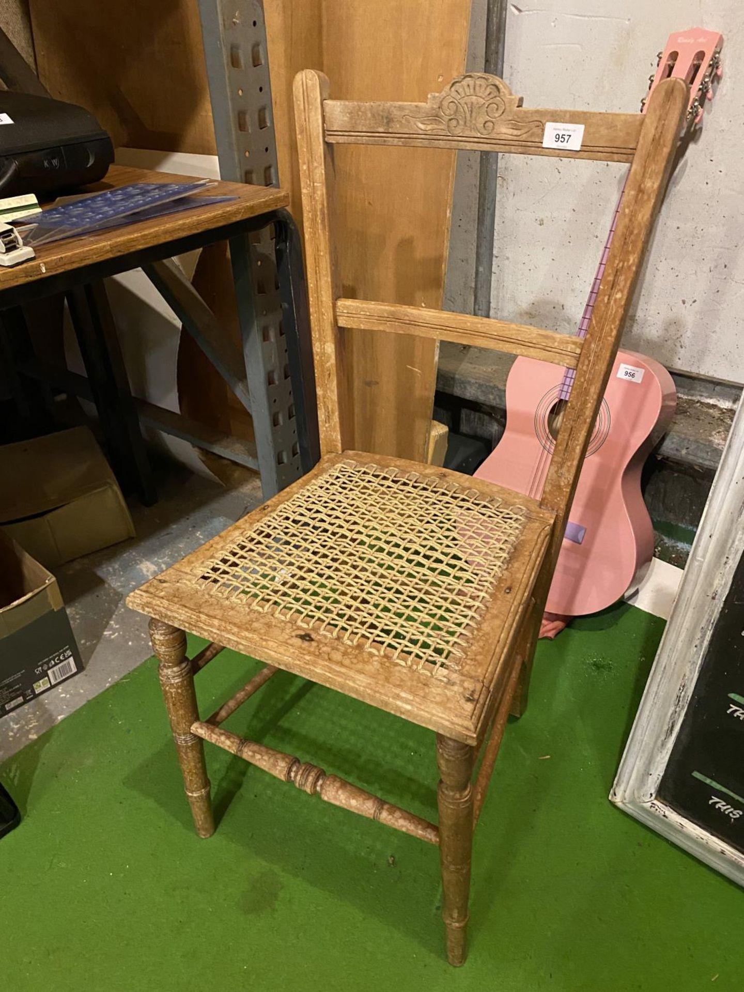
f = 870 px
Prompt: Find the depth of the chair back slat.
(A) 1.776m (B) 0.972m (C) 0.532m
Response: B

Prompt: Does the pink acoustic guitar fall at a range of less than 0.73m from the camera?
(A) No (B) Yes
Response: A

Prompt: Depth to the woven cane seat, please.
(A) 3.701m (B) 1.840m (C) 0.915m
Response: C

Prompt: How far is the spot at <438, 572> from me, looking through this camera?
(A) 1.576m (B) 0.937m
Response: B

Prompt: Which would the camera see as farther away: the chair crest rail at <478, 123> or the spot at <400, 47>?
(A) the spot at <400, 47> (B) the chair crest rail at <478, 123>
Response: A

Prompt: the depth at the spot at <126, 714>?
(A) 1.231m (B) 2.665m
Response: A

Prompt: In this picture, how far from the camera is the spot at <466, 110>?
(A) 1.659m (B) 0.867m
Response: B

